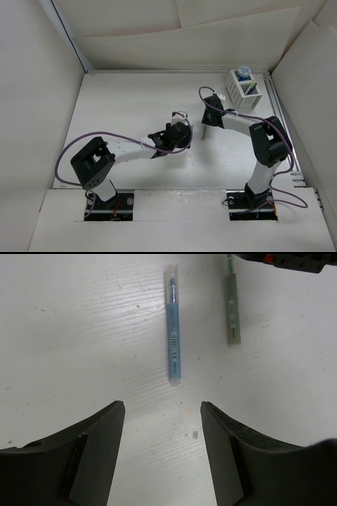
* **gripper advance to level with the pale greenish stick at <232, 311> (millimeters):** 123
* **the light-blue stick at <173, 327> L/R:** right
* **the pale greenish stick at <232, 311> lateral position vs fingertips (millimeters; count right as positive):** +76
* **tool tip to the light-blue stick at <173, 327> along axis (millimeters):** 96
